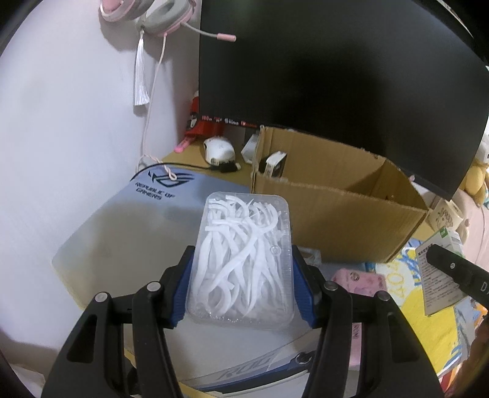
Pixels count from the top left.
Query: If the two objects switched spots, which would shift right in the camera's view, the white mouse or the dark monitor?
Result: the white mouse
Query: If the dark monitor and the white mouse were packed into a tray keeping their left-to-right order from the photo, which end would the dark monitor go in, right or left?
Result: right
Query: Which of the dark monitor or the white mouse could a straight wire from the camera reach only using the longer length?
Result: the white mouse
